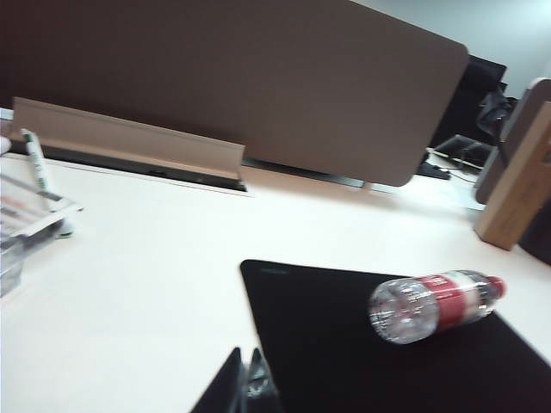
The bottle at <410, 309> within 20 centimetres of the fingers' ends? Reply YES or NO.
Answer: NO
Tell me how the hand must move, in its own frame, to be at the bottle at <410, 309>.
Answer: right 13.3 centimetres / down 19.6 centimetres / forward 22.6 centimetres
